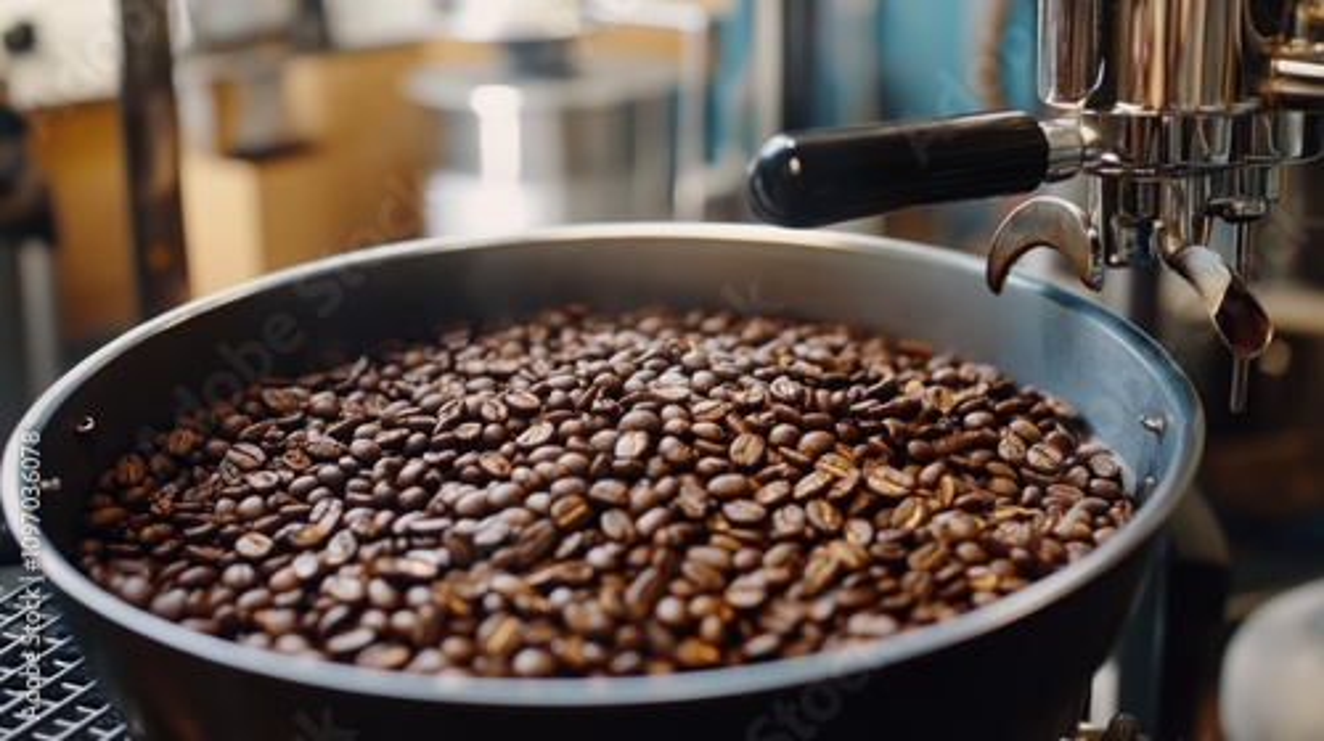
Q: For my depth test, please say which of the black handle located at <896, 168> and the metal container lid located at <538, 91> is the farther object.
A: The metal container lid
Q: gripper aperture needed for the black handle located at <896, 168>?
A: 1.1 inches
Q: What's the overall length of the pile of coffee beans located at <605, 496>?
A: 14.0 inches
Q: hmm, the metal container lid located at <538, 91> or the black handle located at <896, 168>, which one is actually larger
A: The metal container lid
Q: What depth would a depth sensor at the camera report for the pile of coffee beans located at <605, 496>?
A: 29.9 inches
